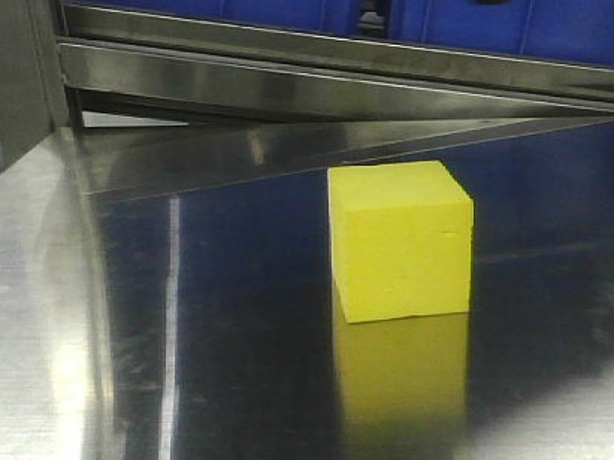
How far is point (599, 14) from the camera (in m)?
0.730
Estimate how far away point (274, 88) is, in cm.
67.8
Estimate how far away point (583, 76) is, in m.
0.722
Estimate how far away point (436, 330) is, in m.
0.361
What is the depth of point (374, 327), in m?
0.356
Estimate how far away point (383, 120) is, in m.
0.694
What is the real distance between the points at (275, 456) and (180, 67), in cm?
47.7
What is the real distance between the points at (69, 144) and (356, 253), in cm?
45.1
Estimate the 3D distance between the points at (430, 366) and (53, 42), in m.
0.486
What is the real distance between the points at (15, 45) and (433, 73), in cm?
38.2
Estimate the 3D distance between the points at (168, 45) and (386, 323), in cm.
46.1
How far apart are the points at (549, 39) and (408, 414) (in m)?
0.493
